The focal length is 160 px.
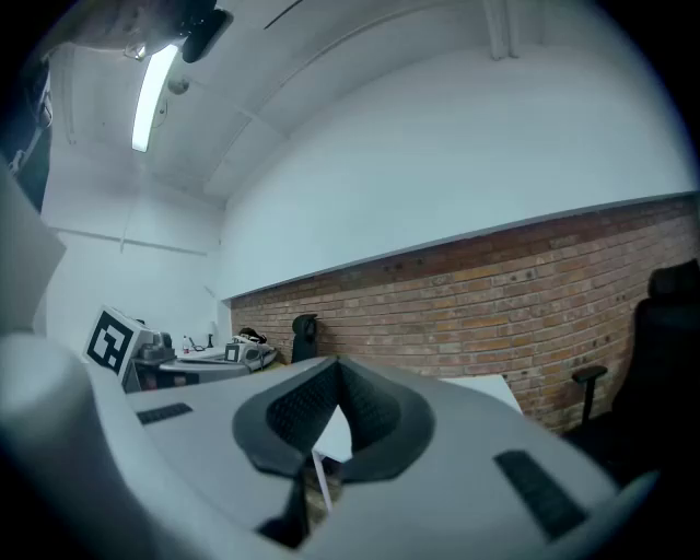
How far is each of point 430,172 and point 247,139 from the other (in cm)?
195.1

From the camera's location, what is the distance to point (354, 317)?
3.308 feet

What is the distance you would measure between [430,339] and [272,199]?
167.5 centimetres

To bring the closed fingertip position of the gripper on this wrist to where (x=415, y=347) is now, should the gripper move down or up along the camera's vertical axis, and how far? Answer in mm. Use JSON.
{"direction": "down", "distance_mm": 308}

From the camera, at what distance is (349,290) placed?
104.8 centimetres

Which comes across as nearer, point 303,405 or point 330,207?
point 303,405

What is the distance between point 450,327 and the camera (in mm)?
719

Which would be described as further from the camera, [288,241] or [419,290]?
[288,241]

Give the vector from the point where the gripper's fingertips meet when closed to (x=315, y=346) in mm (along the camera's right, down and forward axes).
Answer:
(-169, 328, 782)

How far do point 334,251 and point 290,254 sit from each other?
40.0 centimetres

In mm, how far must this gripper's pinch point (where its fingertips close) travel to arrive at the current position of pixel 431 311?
808

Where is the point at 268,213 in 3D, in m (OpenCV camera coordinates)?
(-0.737, -0.614, 1.418)

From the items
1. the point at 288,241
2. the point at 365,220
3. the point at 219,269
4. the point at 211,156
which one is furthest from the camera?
the point at 219,269

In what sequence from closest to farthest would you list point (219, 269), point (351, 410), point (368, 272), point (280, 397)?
point (280, 397), point (351, 410), point (368, 272), point (219, 269)

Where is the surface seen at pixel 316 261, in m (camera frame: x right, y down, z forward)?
(-0.190, -0.107, 1.030)

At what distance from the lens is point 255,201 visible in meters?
1.62

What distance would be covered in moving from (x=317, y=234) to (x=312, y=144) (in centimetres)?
90.9

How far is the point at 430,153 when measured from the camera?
69.8 centimetres

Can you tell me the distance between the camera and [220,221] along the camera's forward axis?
85.49 inches

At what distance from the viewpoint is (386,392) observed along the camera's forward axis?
70mm

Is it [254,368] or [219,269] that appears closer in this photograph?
[254,368]

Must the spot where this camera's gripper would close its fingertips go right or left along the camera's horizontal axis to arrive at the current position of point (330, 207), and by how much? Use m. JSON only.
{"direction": "left", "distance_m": 0.095}

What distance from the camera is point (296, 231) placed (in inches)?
45.64

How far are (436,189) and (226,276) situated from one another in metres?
2.31

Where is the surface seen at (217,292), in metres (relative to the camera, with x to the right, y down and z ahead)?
(-1.828, 0.194, 1.986)

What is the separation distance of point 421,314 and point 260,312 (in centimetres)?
150.4

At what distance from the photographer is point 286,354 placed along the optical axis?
1.32 m
